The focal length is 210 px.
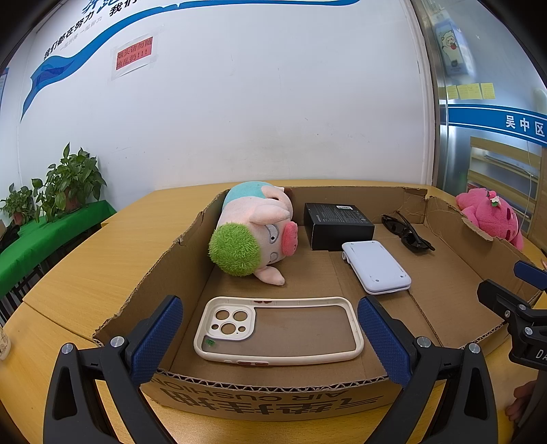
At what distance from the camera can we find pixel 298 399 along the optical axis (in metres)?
0.073

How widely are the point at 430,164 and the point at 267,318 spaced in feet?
3.501

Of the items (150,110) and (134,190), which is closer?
(150,110)

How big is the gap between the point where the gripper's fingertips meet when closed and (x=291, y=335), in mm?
77

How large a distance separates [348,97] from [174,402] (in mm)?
969

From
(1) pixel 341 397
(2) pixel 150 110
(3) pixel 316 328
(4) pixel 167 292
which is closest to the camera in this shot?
(1) pixel 341 397

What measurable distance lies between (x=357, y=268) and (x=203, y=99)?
843mm

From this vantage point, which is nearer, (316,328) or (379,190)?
(316,328)

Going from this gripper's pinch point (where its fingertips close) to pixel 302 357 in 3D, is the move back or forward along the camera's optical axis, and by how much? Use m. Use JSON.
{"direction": "forward", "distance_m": 0.021}

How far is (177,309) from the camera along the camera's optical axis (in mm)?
98

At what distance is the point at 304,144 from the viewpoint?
0.783 metres

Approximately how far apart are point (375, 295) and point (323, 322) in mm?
76

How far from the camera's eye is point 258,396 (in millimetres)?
72

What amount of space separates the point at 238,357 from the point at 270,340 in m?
0.034

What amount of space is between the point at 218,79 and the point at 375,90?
25.75 inches

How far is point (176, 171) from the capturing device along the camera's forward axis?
32.85 inches

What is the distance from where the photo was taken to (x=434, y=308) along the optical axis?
17.8 centimetres

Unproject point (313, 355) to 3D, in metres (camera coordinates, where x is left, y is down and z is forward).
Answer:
(-0.036, 0.103, 0.156)

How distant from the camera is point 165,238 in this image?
1.277 ft

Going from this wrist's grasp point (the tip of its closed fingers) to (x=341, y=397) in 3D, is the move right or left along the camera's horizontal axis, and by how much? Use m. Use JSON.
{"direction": "right", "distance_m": 0.034}

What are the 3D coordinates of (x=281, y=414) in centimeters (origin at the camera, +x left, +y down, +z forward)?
(-0.6, 10.6, 9.0)

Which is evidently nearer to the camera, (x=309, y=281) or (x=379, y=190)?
(x=309, y=281)

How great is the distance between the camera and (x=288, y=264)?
283mm

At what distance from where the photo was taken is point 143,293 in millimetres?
127

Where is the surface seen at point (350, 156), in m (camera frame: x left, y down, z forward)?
(-0.336, -0.332, 0.796)

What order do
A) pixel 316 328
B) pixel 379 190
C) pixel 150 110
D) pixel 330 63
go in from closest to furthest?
pixel 316 328 → pixel 379 190 → pixel 330 63 → pixel 150 110

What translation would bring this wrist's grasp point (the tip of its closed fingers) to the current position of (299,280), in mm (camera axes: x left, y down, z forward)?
(-35, 21, 121)
